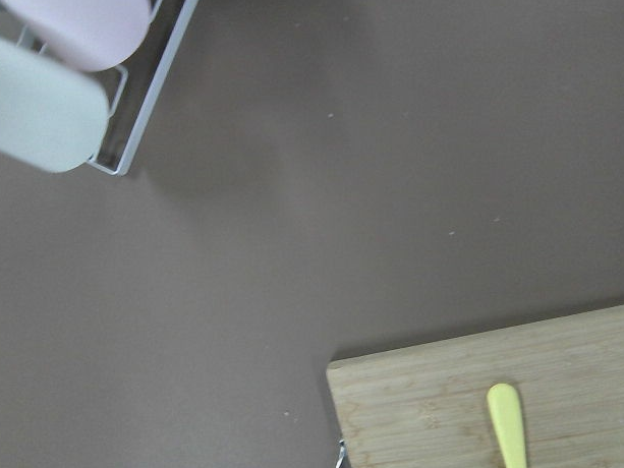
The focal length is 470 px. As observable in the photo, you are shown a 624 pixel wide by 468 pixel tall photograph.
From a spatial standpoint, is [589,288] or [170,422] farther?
[170,422]

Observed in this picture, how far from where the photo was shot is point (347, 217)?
38.5 cm

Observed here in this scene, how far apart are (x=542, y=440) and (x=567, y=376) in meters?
0.052

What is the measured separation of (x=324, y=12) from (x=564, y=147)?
21.3 centimetres

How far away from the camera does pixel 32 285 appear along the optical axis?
17.12 inches

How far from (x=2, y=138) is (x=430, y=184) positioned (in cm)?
29.2

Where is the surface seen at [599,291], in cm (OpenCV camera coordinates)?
(21.7, 4.4, 35.8)

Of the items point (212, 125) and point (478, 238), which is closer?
point (478, 238)

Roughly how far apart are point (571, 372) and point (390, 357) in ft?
0.434

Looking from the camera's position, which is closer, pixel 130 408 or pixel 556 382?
pixel 556 382

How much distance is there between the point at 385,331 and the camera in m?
0.385

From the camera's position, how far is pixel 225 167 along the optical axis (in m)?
0.400

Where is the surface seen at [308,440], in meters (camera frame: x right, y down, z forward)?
(-0.003, 0.175, 0.400)

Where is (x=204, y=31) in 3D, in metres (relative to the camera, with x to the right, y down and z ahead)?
(-0.090, -0.170, 0.396)

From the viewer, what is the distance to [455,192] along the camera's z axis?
371mm

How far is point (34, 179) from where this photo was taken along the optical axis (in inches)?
16.88

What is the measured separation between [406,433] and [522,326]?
0.402 ft

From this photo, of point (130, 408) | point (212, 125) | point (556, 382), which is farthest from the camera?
point (130, 408)

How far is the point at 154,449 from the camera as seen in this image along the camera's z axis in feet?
1.392

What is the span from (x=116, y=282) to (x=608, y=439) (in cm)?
41.4

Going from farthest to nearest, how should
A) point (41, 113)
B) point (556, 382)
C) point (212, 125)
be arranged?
1. point (212, 125)
2. point (556, 382)
3. point (41, 113)

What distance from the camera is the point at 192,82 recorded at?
40.0 cm

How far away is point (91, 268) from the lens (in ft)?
1.393
